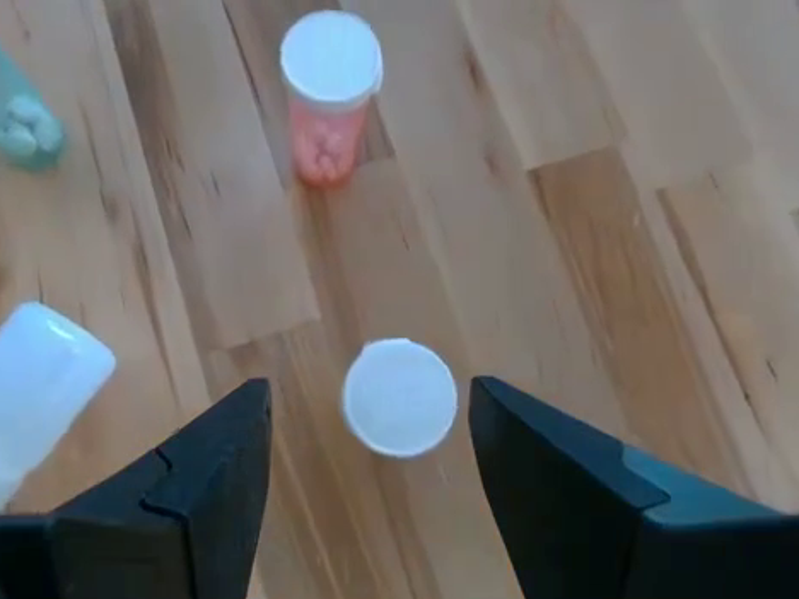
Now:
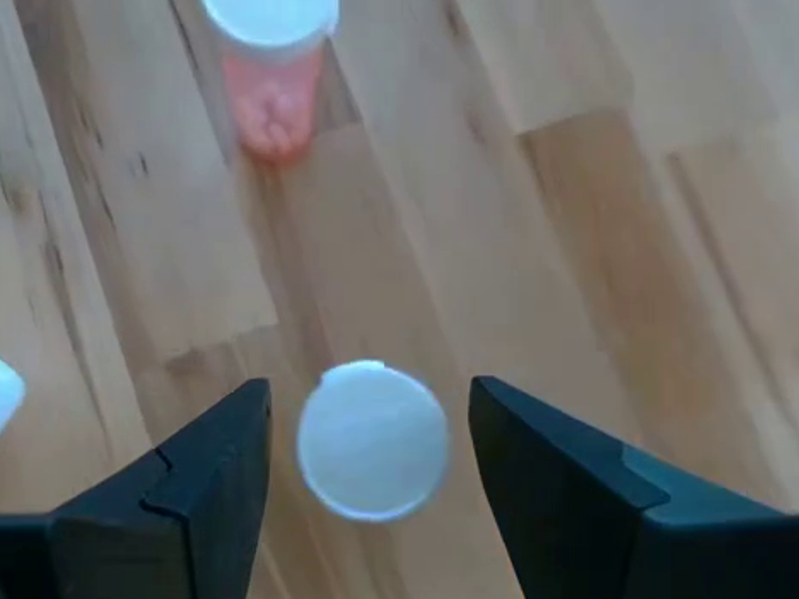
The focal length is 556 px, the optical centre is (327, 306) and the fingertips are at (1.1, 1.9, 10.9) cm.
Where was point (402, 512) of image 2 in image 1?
[420, 452]
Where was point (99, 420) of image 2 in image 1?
[173, 390]
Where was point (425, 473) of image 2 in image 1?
[438, 426]
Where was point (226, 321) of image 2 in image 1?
[278, 315]
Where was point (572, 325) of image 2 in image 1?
[570, 328]
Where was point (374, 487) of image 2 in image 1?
[401, 433]
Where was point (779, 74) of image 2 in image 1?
[755, 121]
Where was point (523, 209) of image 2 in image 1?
[530, 231]
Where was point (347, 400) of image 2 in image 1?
[383, 367]
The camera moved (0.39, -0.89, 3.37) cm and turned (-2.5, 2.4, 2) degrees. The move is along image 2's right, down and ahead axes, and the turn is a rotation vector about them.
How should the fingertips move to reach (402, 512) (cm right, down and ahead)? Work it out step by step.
Match in image 1: (420, 452)
Lens distortion: small
Without the rotation = (420, 452) rotated by (2.5, -2.4, -2) degrees = (400, 423)
Shift in y = 423 − 512 = -89 px
Pixels from centre = 423 − 306 = 117 px
Depth = (focal length × move down − pixels from centre × move ahead) / shift = (556 × (-0.89) − 117 × 3.37) / (-89) = (-494.84 − 394.29) / (-89) = -889.13 / (-89) = 10.0 cm
Right of the camera = (x − centre x) × depth / focal length = (402 − 327) × 10.0 / 556 = 1.3 cm
Down from the camera = (y − centre y) × depth / focal length = (512 − 306) × 10.0 / 556 = 3.7 cm
Offset = (right, down, depth) − fingertips = (1.3, 3.7, 10.0) − (1.1, 1.9, 10.9) = (0.2, 1.8, -0.9) cm
Would closing now pinch that exact spot? maybe
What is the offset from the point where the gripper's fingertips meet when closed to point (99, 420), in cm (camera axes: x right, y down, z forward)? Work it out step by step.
Match in image 1: (173, 390)
Lens distortion: small
Without the rotation = (173, 390) rotated by (2.5, -2.4, -2) degrees = (151, 372)
Shift in x = 151 − 99 = 52 px
Pixels from centre = 151 − 327 = -176 px
Depth = (focal length × move right − pixels from centre × move ahead) / shift = (556 × 0.39 − (-176) × 3.37) / 52 = (216.84 − (-593.12)) / 52 = 809.96 / 52 = 15.6 cm
Right of the camera = (x − centre x) × depth / focal length = (99 − 327) × 15.6 / 556 = -6.4 cm
Down from the camera = (y − centre y) × depth / focal length = (420 − 306) × 15.6 / 556 = 3.2 cm
Offset = (right, down, depth) − fingertips = (-6.4, 3.2, 15.6) − (1.1, 1.9, 10.9) = (-7.5, 1.3, 4.7) cm
Would closing now pinch that exact spot? no
